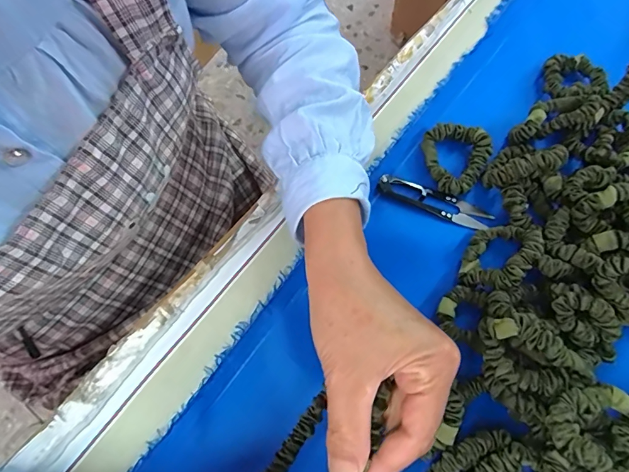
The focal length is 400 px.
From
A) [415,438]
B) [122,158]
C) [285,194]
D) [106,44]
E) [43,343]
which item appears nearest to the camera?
[415,438]

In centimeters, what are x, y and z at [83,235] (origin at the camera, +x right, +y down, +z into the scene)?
(-14.3, -0.1, 26.0)

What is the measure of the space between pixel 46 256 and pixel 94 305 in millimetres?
143

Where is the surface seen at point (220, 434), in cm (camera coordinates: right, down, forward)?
(-6.7, 14.3, 29.6)

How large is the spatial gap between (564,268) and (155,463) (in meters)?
0.323

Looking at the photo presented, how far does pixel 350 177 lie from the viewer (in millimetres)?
262

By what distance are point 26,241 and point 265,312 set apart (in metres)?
0.158

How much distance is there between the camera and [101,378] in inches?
12.09

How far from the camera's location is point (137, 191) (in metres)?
0.281

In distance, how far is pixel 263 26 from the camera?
0.984ft

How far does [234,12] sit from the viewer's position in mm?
283

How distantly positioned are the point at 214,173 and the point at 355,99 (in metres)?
0.197

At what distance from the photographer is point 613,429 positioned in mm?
236

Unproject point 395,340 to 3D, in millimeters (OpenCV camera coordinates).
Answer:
(43, 55, 209)

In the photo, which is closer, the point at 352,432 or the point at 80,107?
the point at 352,432

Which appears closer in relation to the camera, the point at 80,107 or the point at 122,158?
the point at 80,107

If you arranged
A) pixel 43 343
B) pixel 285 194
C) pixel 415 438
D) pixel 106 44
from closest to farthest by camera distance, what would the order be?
pixel 415 438
pixel 106 44
pixel 285 194
pixel 43 343

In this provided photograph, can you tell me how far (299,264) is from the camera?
0.329 m

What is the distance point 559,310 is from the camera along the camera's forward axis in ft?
0.893

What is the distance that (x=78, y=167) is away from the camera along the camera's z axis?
23.6cm

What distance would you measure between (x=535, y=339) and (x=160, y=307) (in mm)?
274

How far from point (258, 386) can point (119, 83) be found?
22.2 cm
